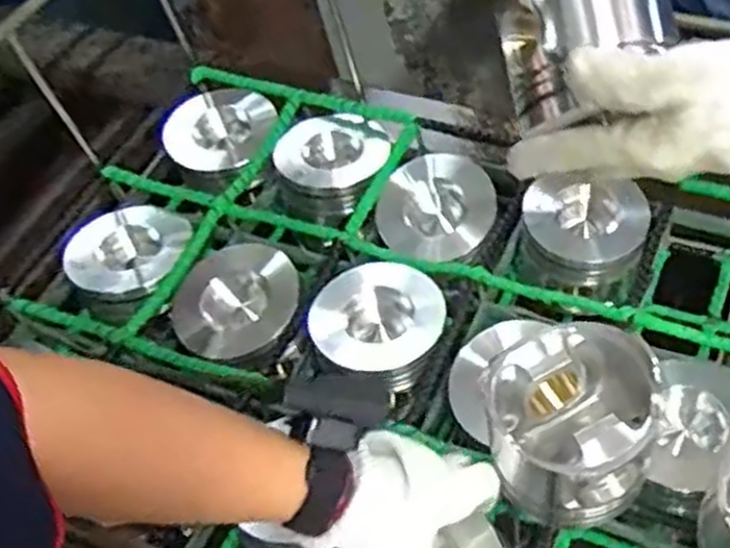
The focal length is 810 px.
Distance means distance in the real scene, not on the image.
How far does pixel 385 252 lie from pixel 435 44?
82.9cm

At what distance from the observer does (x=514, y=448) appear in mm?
524

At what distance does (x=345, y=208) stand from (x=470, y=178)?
12.7cm

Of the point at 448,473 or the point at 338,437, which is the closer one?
the point at 338,437

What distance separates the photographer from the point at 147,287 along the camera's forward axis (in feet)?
2.525

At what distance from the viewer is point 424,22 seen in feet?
4.720

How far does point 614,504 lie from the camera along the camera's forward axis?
0.507 metres

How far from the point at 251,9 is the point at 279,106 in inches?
10.81

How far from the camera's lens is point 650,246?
0.666 m

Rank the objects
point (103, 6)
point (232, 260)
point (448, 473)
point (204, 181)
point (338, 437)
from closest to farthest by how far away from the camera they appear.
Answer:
1. point (338, 437)
2. point (448, 473)
3. point (232, 260)
4. point (204, 181)
5. point (103, 6)

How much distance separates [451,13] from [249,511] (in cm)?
112.8

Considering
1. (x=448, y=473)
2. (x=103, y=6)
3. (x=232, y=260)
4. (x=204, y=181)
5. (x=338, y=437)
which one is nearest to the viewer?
(x=338, y=437)

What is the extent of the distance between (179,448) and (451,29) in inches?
44.63

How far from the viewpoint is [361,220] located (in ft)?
2.488

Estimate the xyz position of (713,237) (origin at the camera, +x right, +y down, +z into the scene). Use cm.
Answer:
(33.4, -3.7, 73.1)

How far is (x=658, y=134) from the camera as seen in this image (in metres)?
0.462

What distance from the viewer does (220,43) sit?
3.628ft

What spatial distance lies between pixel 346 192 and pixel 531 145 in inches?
11.36

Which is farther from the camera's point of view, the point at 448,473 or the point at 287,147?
the point at 287,147

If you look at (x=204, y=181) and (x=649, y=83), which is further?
(x=204, y=181)

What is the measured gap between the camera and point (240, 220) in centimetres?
80.1

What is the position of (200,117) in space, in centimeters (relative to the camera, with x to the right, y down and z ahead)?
(-16.2, -15.9, 88.5)

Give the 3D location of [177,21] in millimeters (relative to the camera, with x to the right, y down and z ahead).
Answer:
(-223, -311, 1078)
